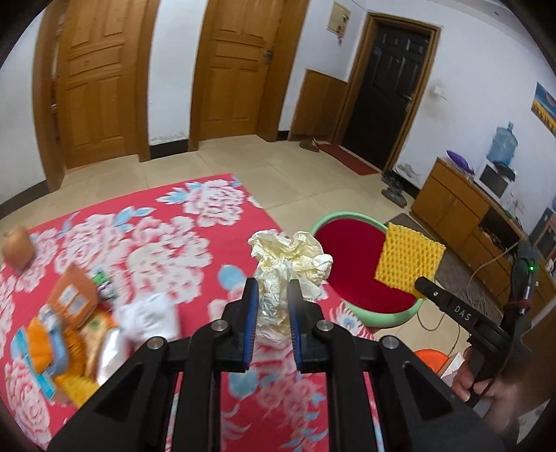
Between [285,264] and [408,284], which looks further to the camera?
[408,284]

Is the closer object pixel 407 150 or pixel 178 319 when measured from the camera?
pixel 178 319

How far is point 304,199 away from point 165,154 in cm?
122.2

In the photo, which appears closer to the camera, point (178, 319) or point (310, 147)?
point (178, 319)

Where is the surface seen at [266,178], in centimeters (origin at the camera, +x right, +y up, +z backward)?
(-6.6, 38.7, -157.0)

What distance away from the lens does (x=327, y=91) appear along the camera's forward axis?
2060 millimetres

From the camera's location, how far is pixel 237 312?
0.277 feet

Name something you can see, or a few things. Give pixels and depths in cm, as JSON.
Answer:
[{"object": "floral tablecloth", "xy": [166, 243], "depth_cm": 27.0}, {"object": "crumpled cream wrapper", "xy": [290, 258], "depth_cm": 13.8}]

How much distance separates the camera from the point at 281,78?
174.3 cm

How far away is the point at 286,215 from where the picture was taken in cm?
128.0

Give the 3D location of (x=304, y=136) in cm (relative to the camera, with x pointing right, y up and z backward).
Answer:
(35.0, 113.6, -241.4)

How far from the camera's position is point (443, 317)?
0.89m

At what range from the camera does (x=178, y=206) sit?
0.33 metres

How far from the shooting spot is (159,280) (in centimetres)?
22.8

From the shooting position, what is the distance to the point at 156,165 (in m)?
1.45

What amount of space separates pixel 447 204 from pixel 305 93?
5.837 ft

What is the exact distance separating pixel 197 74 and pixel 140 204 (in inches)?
60.90

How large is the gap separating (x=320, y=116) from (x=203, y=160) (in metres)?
1.57
